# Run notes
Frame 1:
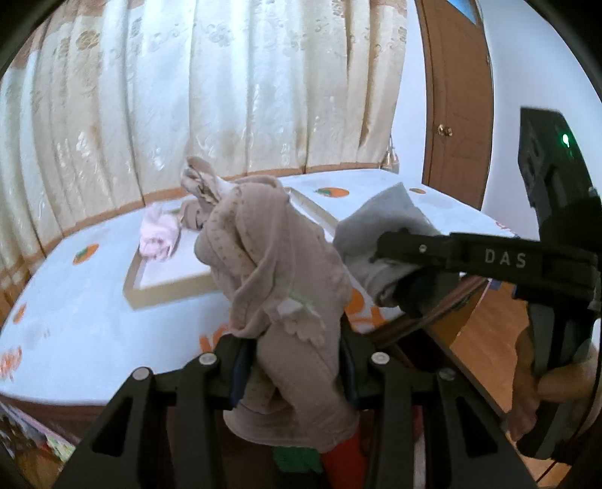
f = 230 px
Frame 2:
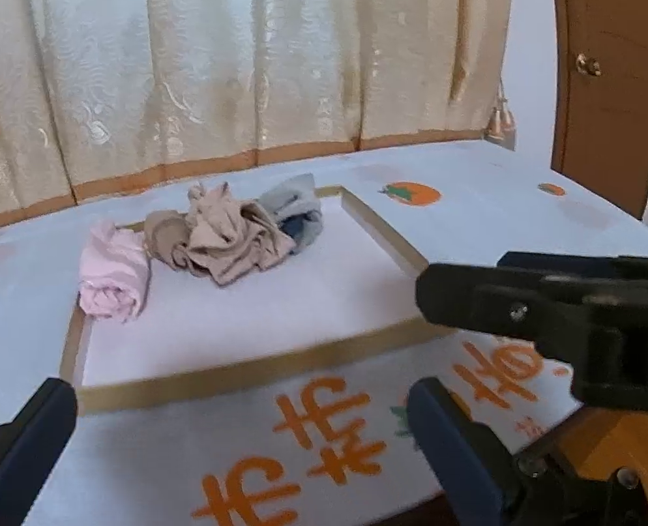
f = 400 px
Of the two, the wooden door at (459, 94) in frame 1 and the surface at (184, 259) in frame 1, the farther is the wooden door at (459, 94) in frame 1.
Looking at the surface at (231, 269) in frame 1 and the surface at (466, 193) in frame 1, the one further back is the surface at (466, 193) in frame 1.
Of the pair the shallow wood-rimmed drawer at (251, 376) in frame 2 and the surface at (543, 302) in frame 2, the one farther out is the shallow wood-rimmed drawer at (251, 376) in frame 2.
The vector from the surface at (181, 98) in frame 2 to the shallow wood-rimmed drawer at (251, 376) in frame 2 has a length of 46.7 cm.
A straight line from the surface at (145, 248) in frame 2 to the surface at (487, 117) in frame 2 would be 74.4 cm long.
